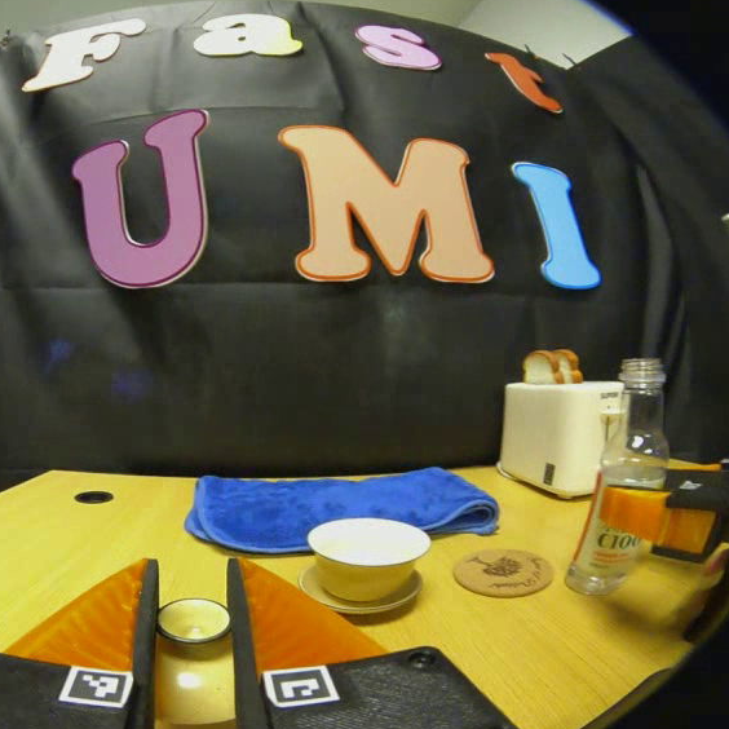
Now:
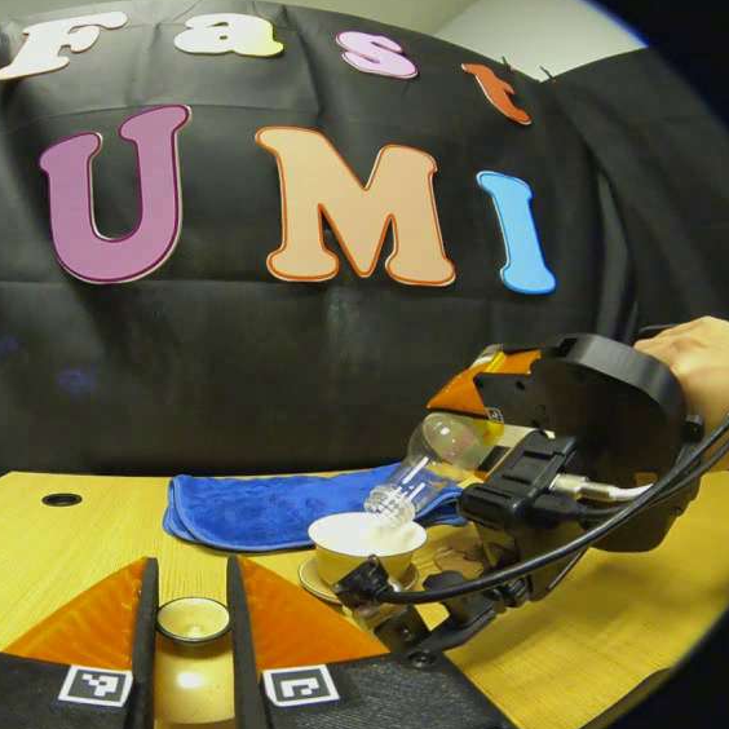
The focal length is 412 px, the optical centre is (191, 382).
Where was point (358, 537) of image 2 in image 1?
[357, 544]
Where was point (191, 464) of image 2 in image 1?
[230, 465]
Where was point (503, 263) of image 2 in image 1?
[544, 257]
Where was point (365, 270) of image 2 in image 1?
[398, 268]
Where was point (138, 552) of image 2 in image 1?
[148, 552]
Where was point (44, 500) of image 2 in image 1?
[76, 498]
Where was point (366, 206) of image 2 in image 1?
[396, 202]
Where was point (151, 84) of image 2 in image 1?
[174, 89]
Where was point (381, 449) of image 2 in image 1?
[421, 451]
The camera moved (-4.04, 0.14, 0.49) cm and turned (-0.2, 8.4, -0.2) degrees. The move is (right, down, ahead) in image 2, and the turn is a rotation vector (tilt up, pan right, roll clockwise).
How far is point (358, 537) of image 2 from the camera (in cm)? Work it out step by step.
In image 1: (357, 544)
Lens distortion: too large to triangulate
Depth by eye: about 25.6 cm
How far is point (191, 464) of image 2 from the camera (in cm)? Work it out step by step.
In image 1: (230, 465)
Lens distortion: too large to triangulate
Depth by eye: about 64.7 cm
